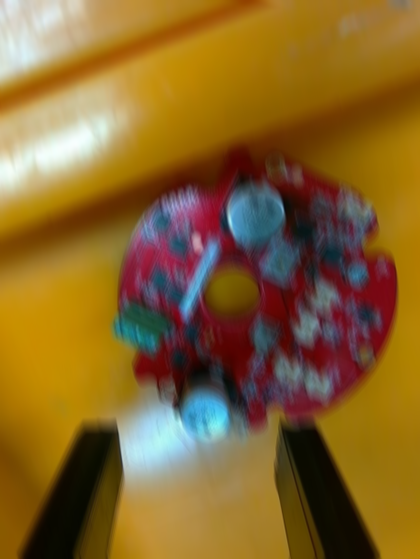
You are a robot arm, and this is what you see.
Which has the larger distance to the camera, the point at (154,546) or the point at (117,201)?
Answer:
point at (154,546)
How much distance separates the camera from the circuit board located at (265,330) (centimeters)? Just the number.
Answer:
11.7
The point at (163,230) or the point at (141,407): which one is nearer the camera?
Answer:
point at (163,230)
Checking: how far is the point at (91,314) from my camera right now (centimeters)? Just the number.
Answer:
12.4
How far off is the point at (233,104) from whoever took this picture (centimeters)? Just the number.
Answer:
10.7
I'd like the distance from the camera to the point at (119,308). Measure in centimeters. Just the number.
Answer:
11.9
